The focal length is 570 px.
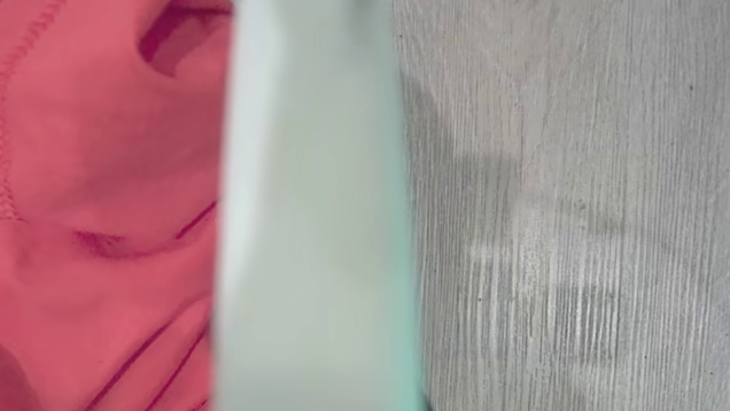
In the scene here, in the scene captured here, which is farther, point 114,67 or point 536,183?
point 536,183

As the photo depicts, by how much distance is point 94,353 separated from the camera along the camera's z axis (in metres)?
0.127

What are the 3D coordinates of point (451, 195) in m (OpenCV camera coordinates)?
(0.052, -0.006, 0.353)

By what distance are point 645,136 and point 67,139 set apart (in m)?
0.331

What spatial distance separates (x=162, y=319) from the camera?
0.129m

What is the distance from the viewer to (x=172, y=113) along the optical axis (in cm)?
11.4

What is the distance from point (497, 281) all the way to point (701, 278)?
0.116 metres

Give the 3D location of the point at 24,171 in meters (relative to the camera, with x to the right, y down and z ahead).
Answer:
(-0.067, -0.007, 0.106)

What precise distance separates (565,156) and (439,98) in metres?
0.084

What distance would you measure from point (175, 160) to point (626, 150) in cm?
30.1

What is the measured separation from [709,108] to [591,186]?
82 mm

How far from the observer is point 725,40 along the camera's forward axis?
1.145 ft

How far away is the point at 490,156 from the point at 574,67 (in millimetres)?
73

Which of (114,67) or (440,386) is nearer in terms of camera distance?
(114,67)

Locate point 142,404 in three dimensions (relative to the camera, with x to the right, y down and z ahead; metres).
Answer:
(-0.057, 0.051, 0.138)

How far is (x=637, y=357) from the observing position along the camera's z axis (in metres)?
0.335

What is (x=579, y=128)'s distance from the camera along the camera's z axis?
35.1 centimetres

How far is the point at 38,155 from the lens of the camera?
0.345ft

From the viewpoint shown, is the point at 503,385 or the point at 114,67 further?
the point at 503,385

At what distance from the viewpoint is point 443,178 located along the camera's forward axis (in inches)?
13.97

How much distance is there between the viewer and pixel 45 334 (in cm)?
12.5
